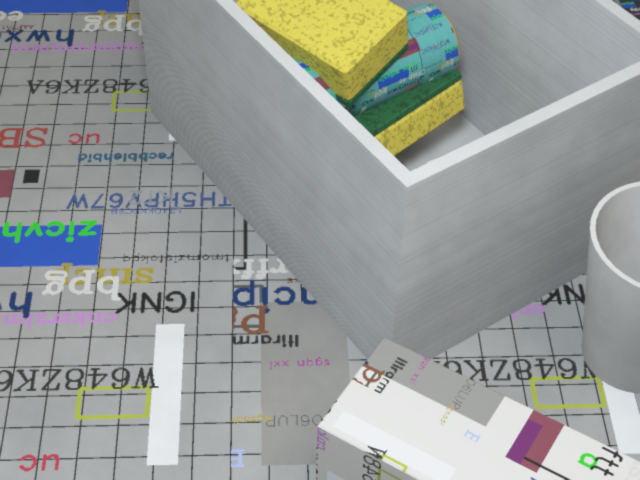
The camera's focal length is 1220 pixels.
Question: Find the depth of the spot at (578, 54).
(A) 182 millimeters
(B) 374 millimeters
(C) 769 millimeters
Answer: (C)

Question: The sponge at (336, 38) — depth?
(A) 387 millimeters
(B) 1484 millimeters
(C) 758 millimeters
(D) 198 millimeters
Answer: (C)

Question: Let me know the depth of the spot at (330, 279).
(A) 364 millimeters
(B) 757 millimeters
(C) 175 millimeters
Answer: (B)

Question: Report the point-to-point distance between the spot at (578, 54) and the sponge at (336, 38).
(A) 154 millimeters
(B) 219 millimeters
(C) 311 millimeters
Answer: (A)

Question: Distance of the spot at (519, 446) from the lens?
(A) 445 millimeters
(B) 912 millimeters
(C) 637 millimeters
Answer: (C)

